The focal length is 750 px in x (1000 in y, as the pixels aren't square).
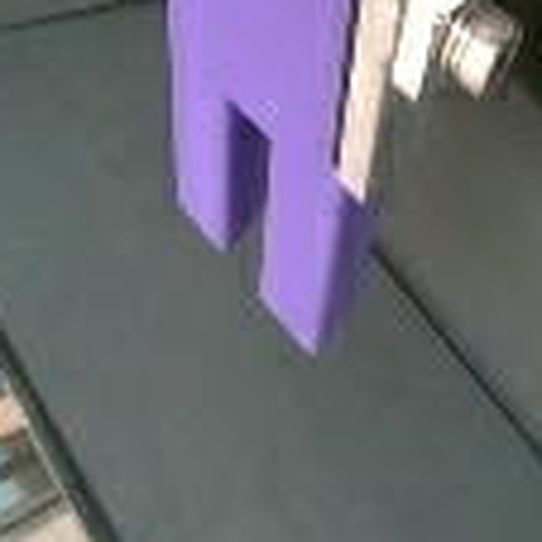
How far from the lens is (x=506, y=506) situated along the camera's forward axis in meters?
0.427

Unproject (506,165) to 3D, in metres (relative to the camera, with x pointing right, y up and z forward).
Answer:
(0.134, 0.046, 0.435)

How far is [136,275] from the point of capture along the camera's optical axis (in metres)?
0.471

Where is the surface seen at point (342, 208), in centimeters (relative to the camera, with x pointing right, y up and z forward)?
(1.4, 1.0, 15.1)

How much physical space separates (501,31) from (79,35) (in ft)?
1.564

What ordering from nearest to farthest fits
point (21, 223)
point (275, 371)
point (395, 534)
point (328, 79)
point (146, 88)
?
1. point (328, 79)
2. point (395, 534)
3. point (275, 371)
4. point (21, 223)
5. point (146, 88)

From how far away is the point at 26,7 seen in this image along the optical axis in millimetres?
528

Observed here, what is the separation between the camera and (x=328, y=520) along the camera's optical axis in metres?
0.424

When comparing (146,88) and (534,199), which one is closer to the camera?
(534,199)

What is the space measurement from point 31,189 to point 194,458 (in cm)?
17.6

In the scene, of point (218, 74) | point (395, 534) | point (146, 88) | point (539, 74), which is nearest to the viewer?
point (218, 74)

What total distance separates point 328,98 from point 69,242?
373mm

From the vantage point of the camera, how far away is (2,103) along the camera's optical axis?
0.513m

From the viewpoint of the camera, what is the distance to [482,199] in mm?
445

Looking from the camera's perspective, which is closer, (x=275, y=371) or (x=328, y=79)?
(x=328, y=79)

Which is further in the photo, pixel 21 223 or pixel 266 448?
pixel 21 223

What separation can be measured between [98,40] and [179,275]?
157 millimetres

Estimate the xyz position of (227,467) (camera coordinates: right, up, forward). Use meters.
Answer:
(-0.025, -0.083, 0.434)

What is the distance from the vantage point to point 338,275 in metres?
0.172

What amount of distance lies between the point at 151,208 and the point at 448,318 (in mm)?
194

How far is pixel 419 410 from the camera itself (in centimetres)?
44.3

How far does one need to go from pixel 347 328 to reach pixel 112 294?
146mm

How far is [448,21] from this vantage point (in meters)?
0.101
